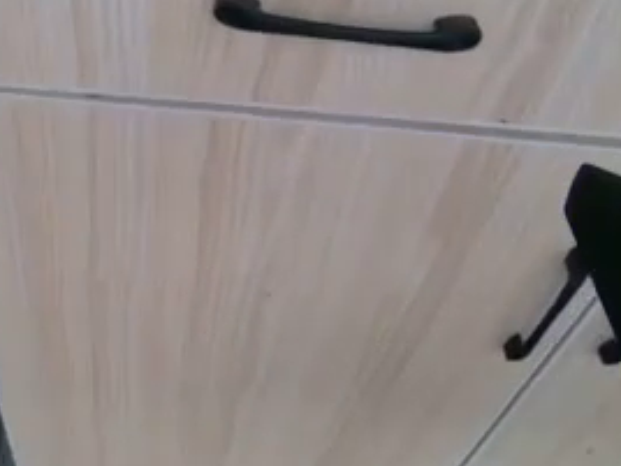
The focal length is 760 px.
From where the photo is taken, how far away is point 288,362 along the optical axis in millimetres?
640

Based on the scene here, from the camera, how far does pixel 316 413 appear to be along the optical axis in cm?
70.8

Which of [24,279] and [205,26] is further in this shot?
[24,279]

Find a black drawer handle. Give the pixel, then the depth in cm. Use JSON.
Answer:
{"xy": [344, 24], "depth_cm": 39.4}

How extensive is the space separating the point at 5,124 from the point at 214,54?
0.450 feet

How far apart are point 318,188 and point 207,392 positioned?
0.28 meters

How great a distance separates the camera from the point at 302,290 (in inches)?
22.31

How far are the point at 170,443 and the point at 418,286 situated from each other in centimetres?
34.0

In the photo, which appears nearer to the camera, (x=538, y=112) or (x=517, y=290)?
(x=538, y=112)

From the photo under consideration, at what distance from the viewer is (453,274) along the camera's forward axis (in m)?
0.55

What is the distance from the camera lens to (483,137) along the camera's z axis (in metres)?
0.46

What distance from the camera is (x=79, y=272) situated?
54.4 centimetres

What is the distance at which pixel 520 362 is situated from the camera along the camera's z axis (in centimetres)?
65.0

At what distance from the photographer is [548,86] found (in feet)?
1.41

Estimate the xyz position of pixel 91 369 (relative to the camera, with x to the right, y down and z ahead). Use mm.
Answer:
(-191, 120, 645)

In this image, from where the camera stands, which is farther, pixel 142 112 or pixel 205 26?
pixel 142 112

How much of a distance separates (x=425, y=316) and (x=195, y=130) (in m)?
0.24

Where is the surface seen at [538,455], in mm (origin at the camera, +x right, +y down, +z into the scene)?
(222, 220, 783)
